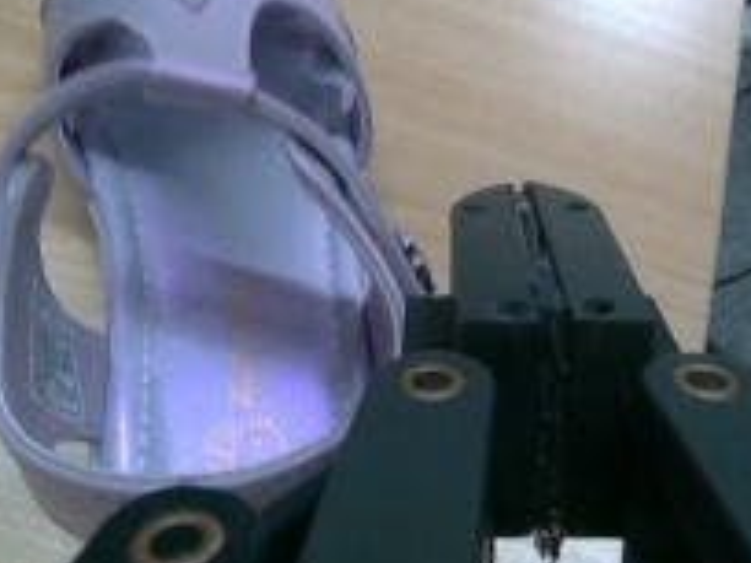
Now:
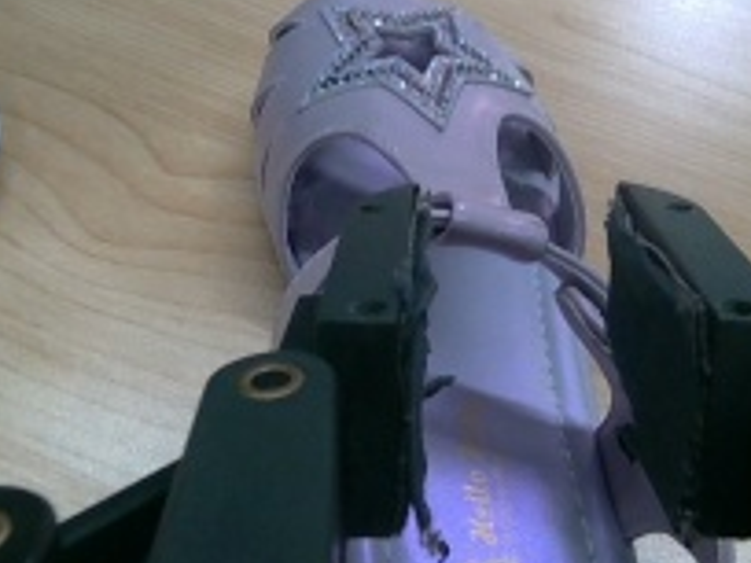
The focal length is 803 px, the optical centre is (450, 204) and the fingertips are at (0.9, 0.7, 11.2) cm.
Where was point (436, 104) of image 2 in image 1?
out of view
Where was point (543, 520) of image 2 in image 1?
[303, 385]
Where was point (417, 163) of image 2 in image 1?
[165, 40]
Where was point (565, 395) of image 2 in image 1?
[339, 272]
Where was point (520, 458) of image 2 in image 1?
[288, 329]
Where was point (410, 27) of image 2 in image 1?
out of view
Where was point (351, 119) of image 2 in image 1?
[111, 5]
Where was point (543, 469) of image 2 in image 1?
[309, 339]
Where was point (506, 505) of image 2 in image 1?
[266, 372]
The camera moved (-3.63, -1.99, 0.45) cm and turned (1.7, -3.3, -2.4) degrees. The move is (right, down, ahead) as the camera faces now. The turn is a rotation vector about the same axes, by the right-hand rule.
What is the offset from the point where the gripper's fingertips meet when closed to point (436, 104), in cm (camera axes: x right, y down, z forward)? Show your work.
Match in image 1: out of view, so can't triangulate
Estimated depth ≈ 15.4 cm
Right of the camera = (x - centre x) * depth / focal length = (436 - 450) * 15.4 / 803 = -0.3 cm
Down from the camera = (y - centre y) * depth / focal length = (104 - 204) * 15.4 / 803 = -1.9 cm
Offset = (right, down, depth) - fingertips = (-0.3, -1.9, 15.4) - (0.9, 0.7, 11.2) = (-1.2, -2.6, 4.2) cm
Would the fingertips close on that exact spot? no
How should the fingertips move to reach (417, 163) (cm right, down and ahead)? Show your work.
Match in image 1: (165, 40)
Lens distortion: small
Corrected for the turn = (165, 40) rotated by (-1.7, 3.3, 2.4) degrees = (224, 57)
Disparity in x = 224 - 417 = -193 px
Pixels from centre = 224 - 450 = -226 px
Depth = (focal length * move right - pixels from centre * move ahead) / disparity = (803 * (-3.63) - (-226) * 0.45) / (-193) = (-2914.89 - (-101.7)) / (-193) = -2813.19 / (-193) = 14.6 cm
Right of the camera = (x - centre x) * depth / focal length = (417 - 450) * 14.6 / 803 = -0.6 cm
Down from the camera = (y - centre y) * depth / focal length = (163 - 204) * 14.6 / 803 = -0.7 cm
Offset = (right, down, depth) - fingertips = (-0.6, -0.7, 14.6) - (0.9, 0.7, 11.2) = (-1.5, -1.4, 3.4) cm
Would the fingertips close on that exact spot? no
